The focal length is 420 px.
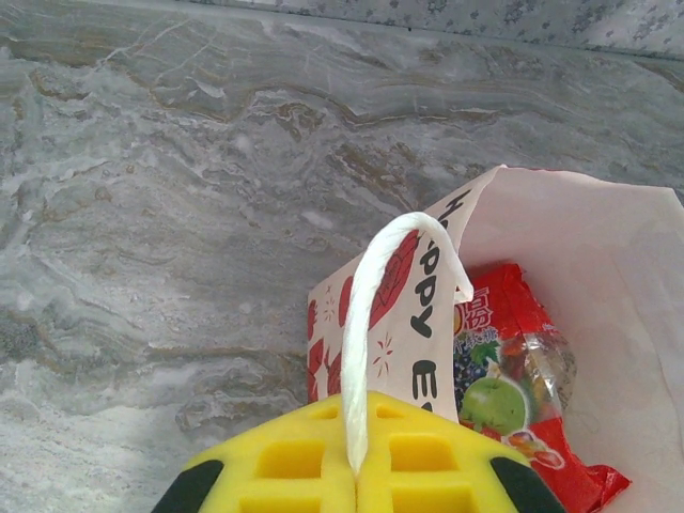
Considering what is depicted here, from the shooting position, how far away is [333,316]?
1.041ft

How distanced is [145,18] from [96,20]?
0.048 meters

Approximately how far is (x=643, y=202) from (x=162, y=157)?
39.0 centimetres

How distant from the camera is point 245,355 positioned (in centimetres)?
37.2

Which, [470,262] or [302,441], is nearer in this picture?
[302,441]

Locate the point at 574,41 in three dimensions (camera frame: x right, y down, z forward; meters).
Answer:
(0.341, -0.324, 0.623)

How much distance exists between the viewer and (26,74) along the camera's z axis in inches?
15.65

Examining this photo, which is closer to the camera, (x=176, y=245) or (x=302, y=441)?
(x=302, y=441)

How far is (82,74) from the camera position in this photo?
0.411 metres

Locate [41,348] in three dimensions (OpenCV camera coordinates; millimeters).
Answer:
(-246, 74, 334)

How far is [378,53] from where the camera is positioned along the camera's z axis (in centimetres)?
51.6

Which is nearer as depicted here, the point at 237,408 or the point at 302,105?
the point at 237,408

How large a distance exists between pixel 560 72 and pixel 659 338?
19.24 inches

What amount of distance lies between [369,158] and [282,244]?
14.1cm

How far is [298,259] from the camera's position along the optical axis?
1.349ft

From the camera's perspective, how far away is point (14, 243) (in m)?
0.352

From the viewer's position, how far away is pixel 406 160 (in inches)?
18.82

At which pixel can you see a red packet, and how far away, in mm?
(514, 369), 249 mm
